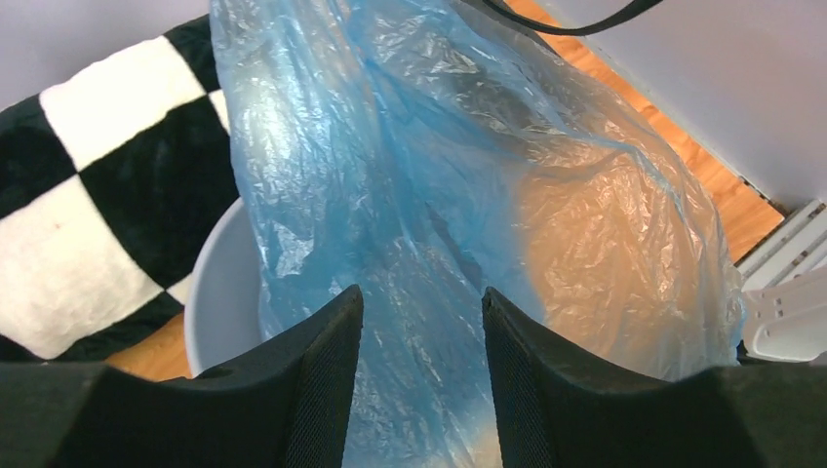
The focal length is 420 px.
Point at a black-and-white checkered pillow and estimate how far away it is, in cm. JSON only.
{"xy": [119, 192], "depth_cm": 42.0}
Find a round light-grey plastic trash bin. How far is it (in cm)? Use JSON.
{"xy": [222, 335], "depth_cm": 30.9}
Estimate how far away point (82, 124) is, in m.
0.431
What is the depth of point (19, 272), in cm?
39.8
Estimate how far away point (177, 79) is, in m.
0.456
